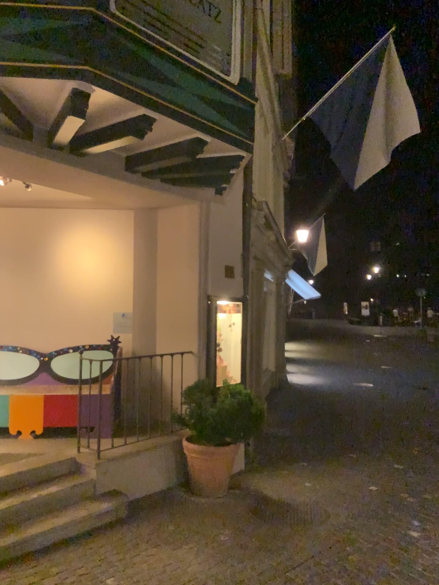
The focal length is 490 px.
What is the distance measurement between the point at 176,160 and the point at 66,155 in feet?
2.93

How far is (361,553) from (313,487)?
123cm

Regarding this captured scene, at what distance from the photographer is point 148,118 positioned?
11.4 feet

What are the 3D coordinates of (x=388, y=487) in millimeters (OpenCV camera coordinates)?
(1692, 1997, 4855)

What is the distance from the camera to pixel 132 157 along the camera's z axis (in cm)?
405

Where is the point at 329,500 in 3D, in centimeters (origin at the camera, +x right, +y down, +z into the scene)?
(101, 195, 445)

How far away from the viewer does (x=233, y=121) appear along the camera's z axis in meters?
4.12

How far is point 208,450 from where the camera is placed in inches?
178

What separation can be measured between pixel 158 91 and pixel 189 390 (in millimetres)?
2724

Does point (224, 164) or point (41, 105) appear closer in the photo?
point (41, 105)

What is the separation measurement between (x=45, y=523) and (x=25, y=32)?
333 centimetres

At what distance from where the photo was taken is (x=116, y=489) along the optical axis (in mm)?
4246

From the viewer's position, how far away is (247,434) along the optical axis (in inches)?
186

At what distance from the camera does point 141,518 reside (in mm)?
3955

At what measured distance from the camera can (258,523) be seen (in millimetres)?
3934

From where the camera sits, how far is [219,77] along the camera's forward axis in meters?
3.92

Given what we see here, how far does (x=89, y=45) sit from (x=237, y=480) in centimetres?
398

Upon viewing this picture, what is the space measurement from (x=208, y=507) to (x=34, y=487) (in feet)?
4.74

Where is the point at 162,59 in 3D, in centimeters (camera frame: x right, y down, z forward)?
(-40, -160, 344)
